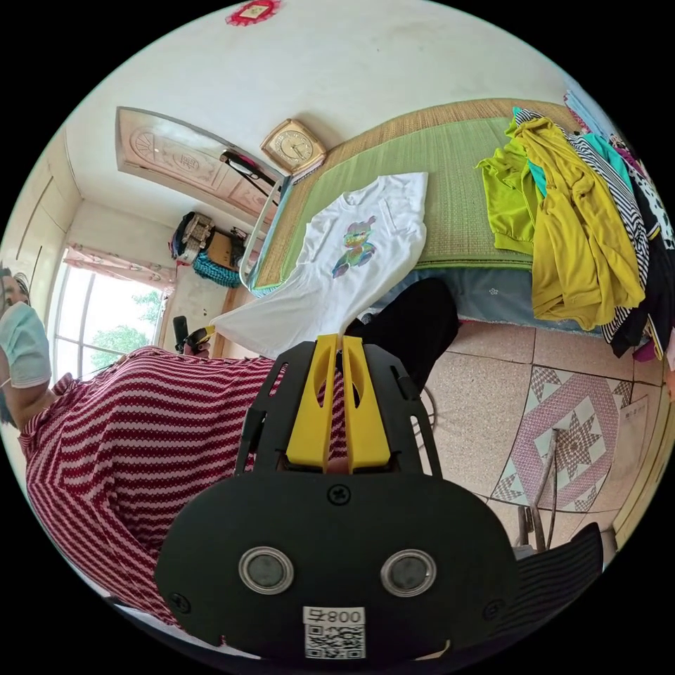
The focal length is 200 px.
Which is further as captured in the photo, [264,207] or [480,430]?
[264,207]

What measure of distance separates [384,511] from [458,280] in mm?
558

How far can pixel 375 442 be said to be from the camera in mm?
64

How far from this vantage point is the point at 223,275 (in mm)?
2537

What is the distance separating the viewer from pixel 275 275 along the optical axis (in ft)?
3.343

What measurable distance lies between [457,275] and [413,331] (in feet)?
0.660

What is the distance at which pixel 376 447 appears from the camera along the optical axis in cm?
6.2

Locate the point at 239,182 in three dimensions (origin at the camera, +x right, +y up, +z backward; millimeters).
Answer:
(-1004, 1583, -1433)

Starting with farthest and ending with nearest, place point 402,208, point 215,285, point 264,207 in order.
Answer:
point 215,285, point 264,207, point 402,208

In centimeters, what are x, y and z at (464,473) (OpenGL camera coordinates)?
(63.0, -66.8, -74.6)

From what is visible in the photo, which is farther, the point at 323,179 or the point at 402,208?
the point at 323,179

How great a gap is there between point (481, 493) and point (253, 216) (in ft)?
10.955

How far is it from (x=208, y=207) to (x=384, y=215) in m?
2.430

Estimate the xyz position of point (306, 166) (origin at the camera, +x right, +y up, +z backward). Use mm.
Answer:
(-238, 1251, -1078)

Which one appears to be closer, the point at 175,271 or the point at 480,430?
the point at 480,430

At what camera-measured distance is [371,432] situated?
0.067 meters

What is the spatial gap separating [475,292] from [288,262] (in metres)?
0.854

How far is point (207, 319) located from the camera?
2.886m

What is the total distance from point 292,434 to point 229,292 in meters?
3.651

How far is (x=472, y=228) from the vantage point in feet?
1.315

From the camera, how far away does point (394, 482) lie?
47 millimetres

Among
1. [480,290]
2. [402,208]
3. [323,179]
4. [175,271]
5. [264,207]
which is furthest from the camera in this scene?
[175,271]

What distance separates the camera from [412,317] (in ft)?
1.480
